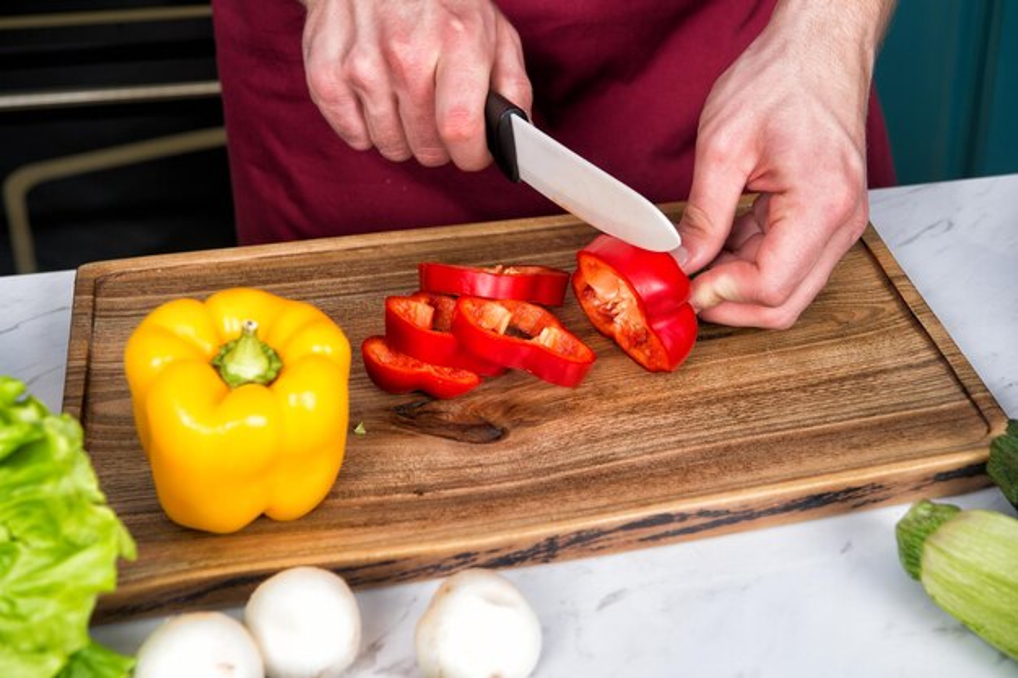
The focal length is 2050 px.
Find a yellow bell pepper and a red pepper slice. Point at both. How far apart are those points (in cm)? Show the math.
Yellow bell pepper: pixel (241, 405), depth ≈ 83.8 cm
Red pepper slice: pixel (496, 282), depth ≈ 96.9 cm
Gap across the image ≈ 11.7 cm
Depth gap = 96.9 − 83.8 = 13.1 cm
Total distance = √(gap across the image² + depth gap²) = √(11.7² + 13.1²) = 17.6 cm
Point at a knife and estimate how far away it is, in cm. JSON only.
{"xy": [573, 179], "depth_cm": 93.0}
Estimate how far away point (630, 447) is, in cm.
91.8
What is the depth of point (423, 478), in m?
0.902
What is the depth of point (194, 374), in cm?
84.2
